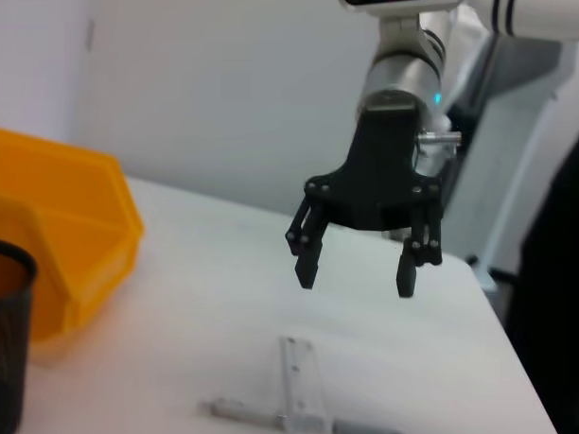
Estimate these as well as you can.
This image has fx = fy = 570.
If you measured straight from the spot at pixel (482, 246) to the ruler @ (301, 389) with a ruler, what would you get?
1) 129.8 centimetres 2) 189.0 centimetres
2
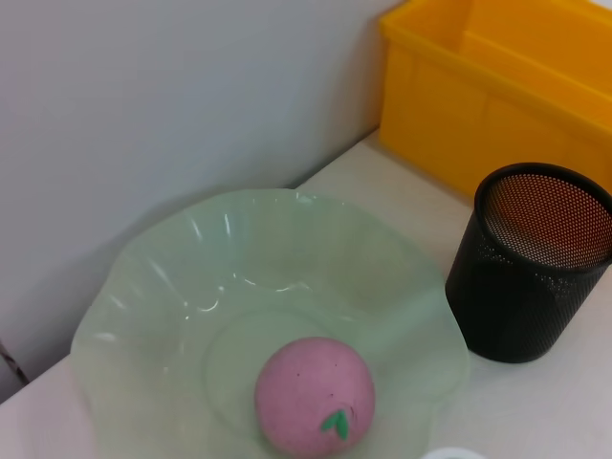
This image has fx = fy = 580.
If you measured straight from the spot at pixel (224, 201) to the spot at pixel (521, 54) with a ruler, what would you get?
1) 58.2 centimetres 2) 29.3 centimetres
2
